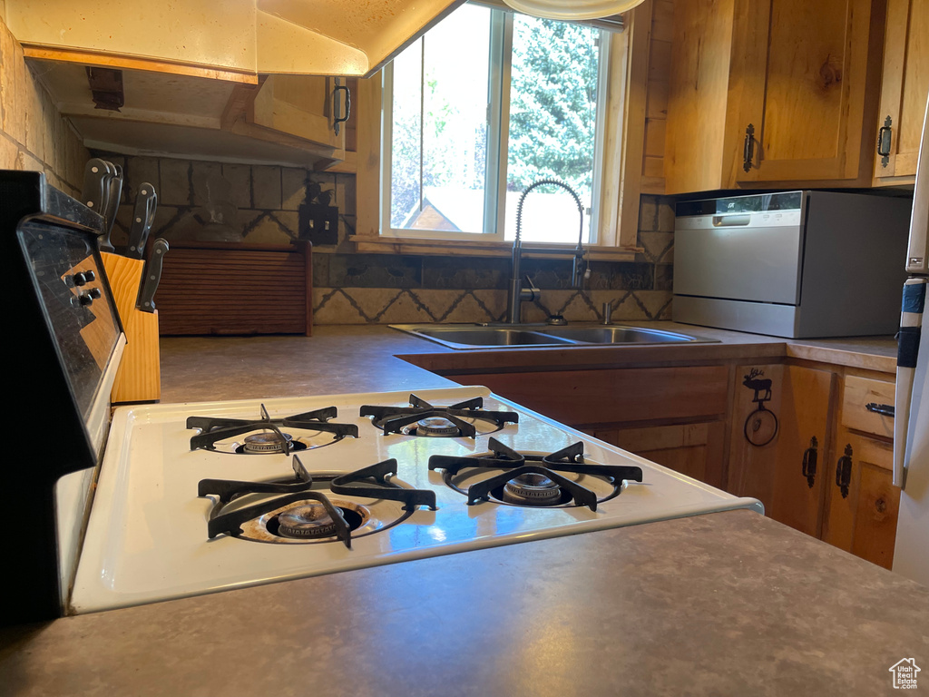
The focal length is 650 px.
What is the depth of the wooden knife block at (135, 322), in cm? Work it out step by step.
Endpoints: (127, 256), (136, 402)
Physical span: about 23.0 cm
Span in pixels = sqrt((136 - 127)^2 + (402 - 256)^2) = 146 px
Depth = focal length * physical span / span in pixels = 650 * 23.0 / 146 = 102.4 cm
